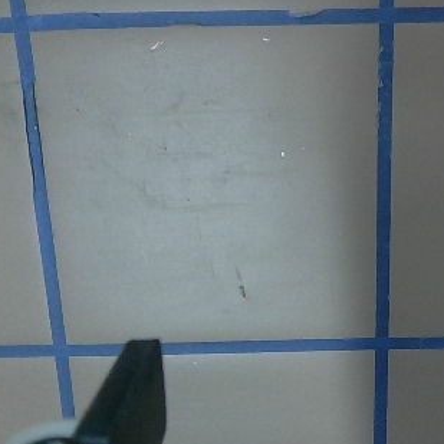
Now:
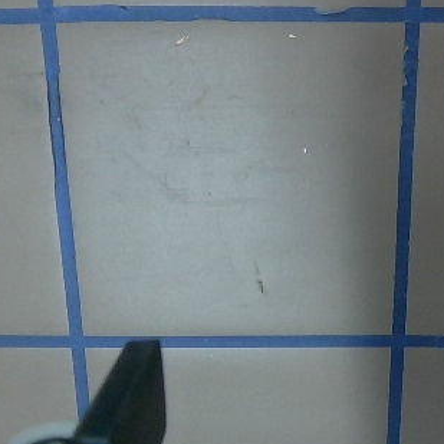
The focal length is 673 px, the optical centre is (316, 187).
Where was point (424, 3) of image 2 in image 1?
[397, 4]
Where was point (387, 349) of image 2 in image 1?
[371, 352]
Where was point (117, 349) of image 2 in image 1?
[102, 356]
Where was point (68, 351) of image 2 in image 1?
[52, 360]
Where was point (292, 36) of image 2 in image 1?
[266, 40]
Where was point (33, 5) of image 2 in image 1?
[7, 14]
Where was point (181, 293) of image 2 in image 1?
[163, 300]
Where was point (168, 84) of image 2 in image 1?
[144, 90]
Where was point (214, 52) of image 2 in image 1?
[189, 57]
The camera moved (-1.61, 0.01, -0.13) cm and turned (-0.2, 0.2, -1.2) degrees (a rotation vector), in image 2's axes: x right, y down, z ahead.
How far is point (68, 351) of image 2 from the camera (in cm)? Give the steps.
Same point in image 1: (52, 360)
Lens distortion: small
Corrected for the turn = (52, 360) rotated by (0.2, -0.2, 1.2) degrees = (46, 352)
Parallax in x = 46 − 68 = -22 px
Pixels from centre = 46 − 316 = -270 px
Depth = (focal length × move right − pixels from centre × move ahead) ÷ parallax = (673 × (-1.61) − (-270) × (-0.13)) ÷ (-22) = (-1083.53 − 35.1) ÷ (-22) = -1118.63 ÷ (-22) = 50.8 cm
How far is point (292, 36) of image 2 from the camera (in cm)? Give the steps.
Same point in image 1: (266, 40)
Lens distortion: small
Corrected for the turn = (266, 40) rotated by (0.2, -0.2, 1.2) degrees = (267, 36)
Parallax in x = 267 − 292 = -25 px
Pixels from centre = 267 − 316 = -49 px
Depth = (focal length × move right − pixels from centre × move ahead) ÷ parallax = (673 × (-1.61) − (-49) × (-0.13)) ÷ (-25) = (-1083.53 − 6.37) ÷ (-25) = -1089.9 ÷ (-25) = 43.6 cm
